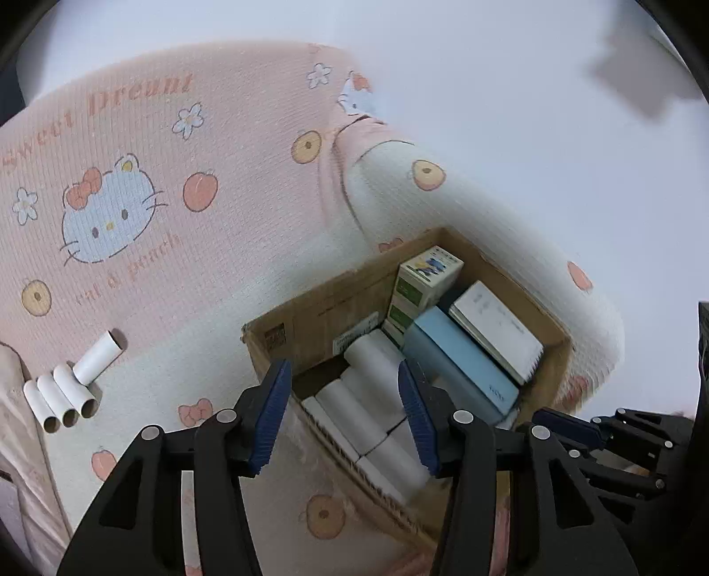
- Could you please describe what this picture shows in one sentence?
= A robot gripper is positioned over an open cardboard box holding white rolls and smaller boxes, on a pale pink and cream blanket with a cartoon cat design and a few white tubes lying on it.
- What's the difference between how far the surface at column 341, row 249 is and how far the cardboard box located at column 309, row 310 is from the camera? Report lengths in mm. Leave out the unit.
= 278
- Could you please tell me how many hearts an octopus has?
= Three hearts
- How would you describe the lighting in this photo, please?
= Fairly even, with soft shadows
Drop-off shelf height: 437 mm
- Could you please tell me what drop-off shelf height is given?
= The drop-off shelf height is given as 437 mm.
